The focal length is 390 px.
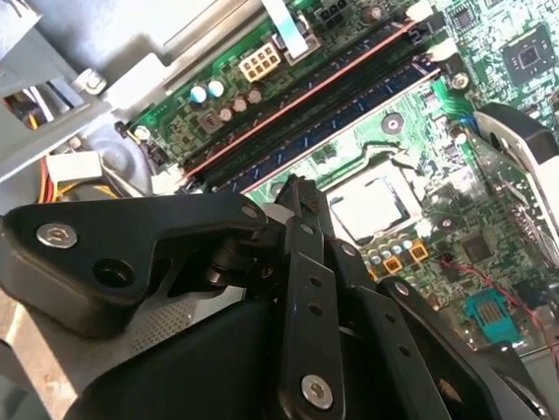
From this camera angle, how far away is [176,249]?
3.65 inches

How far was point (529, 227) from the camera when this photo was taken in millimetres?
185

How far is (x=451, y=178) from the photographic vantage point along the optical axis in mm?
226

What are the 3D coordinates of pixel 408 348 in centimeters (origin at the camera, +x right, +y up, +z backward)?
(2.8, -3.0, -8.2)

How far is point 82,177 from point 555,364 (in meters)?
0.296

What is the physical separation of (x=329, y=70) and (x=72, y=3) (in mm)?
140

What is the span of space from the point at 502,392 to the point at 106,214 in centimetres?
9.6

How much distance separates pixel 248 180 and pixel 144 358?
14.6 centimetres

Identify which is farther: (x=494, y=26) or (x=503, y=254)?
(x=503, y=254)

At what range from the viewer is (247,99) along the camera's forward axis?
0.196 m

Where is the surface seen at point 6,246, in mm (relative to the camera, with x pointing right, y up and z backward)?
(-45, -6, -64)

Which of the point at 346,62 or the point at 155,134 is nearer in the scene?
the point at 346,62

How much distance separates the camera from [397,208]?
0.232 metres

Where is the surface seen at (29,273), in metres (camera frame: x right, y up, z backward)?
(-0.041, -0.010, -0.064)

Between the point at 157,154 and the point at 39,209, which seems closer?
the point at 39,209

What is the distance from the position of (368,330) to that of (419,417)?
0.024 meters

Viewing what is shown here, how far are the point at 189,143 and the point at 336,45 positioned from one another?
9.5 cm

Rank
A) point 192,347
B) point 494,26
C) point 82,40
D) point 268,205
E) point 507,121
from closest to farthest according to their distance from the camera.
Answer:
point 192,347 → point 268,205 → point 507,121 → point 494,26 → point 82,40

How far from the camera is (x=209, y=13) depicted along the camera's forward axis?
203 millimetres

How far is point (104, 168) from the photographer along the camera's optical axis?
0.234 meters

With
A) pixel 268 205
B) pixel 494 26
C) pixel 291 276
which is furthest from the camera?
pixel 494 26

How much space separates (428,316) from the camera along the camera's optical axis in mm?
107

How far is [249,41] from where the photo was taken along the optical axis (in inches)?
7.60
